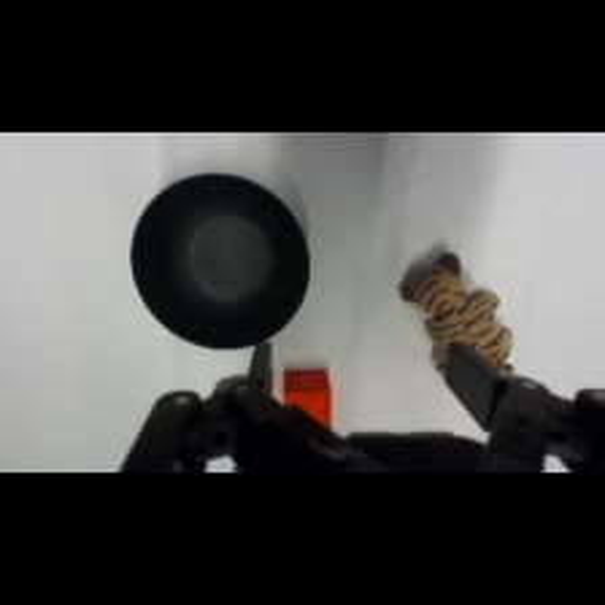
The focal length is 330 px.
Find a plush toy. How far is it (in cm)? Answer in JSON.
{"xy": [460, 317], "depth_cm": 34.0}
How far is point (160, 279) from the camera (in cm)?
34.3
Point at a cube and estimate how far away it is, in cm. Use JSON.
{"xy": [309, 392], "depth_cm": 37.9}
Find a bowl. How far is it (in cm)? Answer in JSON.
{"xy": [220, 260], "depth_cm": 37.6}
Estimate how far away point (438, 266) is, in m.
0.348
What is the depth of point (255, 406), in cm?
9.7
